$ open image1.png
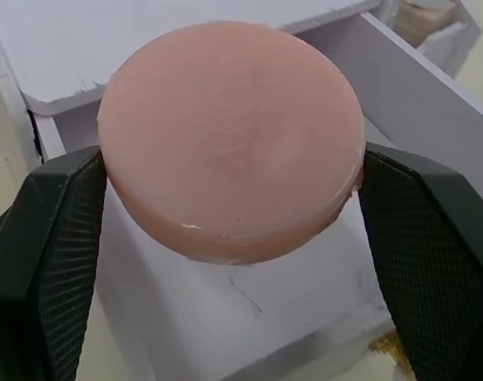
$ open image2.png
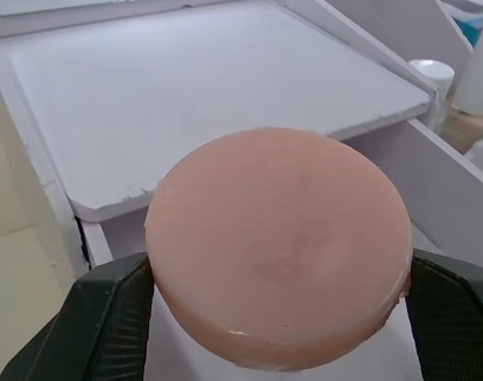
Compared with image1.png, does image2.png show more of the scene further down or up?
Up
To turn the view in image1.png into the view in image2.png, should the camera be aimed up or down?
Up
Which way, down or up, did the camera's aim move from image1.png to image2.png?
Up
